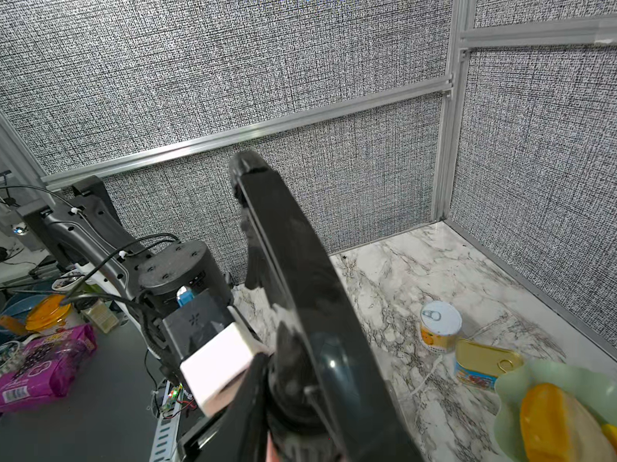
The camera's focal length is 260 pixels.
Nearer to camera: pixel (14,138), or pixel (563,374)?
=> pixel (563,374)
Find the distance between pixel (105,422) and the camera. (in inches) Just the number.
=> 20.9
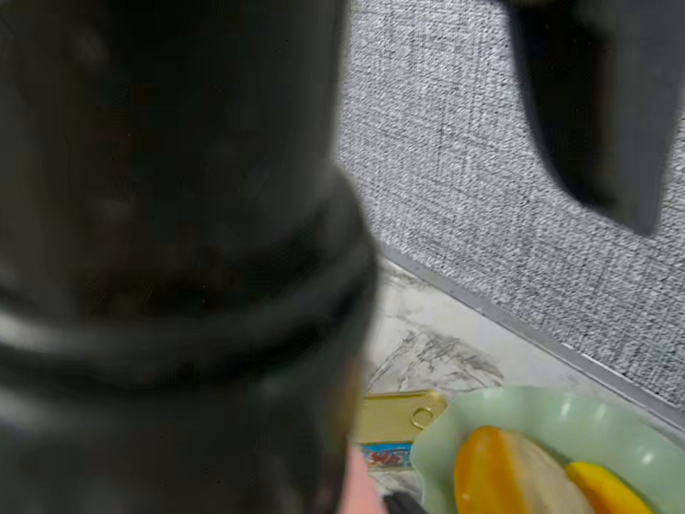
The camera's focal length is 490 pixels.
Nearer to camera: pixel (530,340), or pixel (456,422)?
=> pixel (456,422)
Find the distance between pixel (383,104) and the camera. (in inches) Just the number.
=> 28.0
